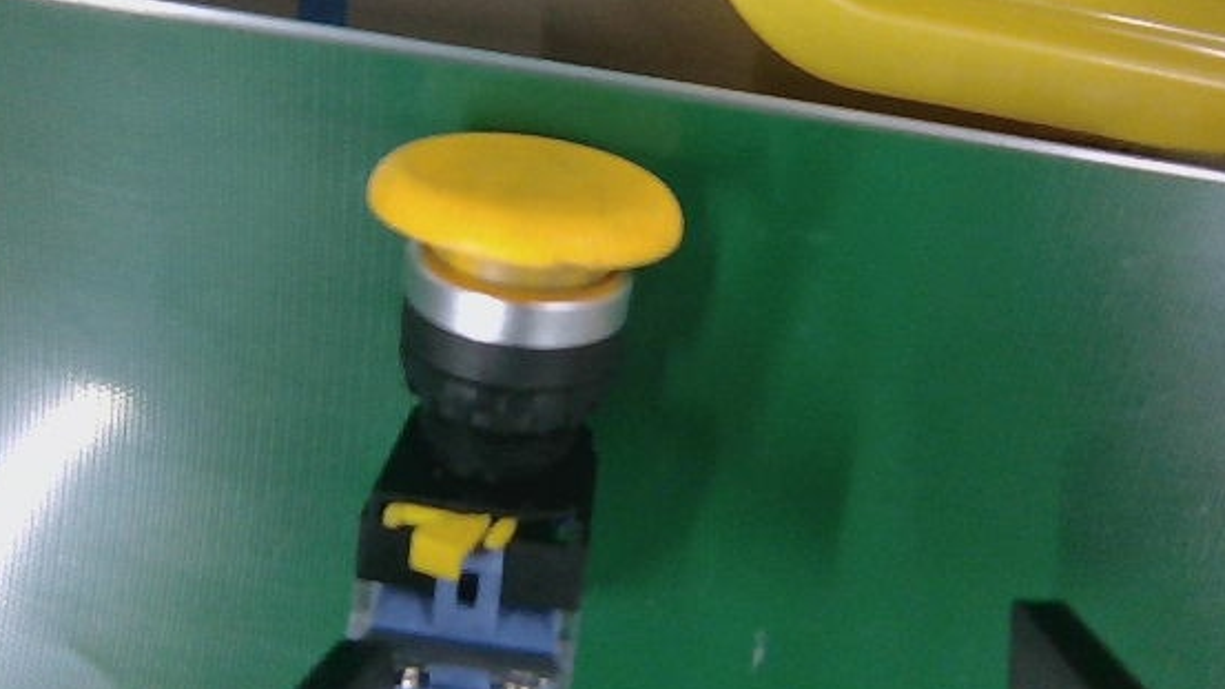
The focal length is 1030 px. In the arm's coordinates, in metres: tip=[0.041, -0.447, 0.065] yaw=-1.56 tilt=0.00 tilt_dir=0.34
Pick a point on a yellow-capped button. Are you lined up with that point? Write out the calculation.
Yellow-capped button: at (517, 209)
Going straight down, the gripper lands at: (689, 630)
Offset right in the picture ~ -0.022 m
Offset up in the picture ~ 0.067 m
Picture right, in the arm's axes = (cos(yaw), sin(yaw)) = (cos(-1.56), sin(-1.56)) = (0.011, -1.000)
Picture up, in the arm's axes = (-sin(yaw), cos(yaw)) = (1.000, 0.011)
Move = offset right * picture right + offset up * picture up = -0.022 * (0.011, -1.000) + 0.067 * (1.000, 0.011) = (0.067, 0.023) m
New position = tip + move = (0.041, -0.447) + (0.067, 0.023) = (0.108, -0.424) m
Length of the move = sqrt(0.067**2 + 0.023**2) = 0.071 m
Lined up (within 0.02 m)? 0.071 >= 0.02, so no
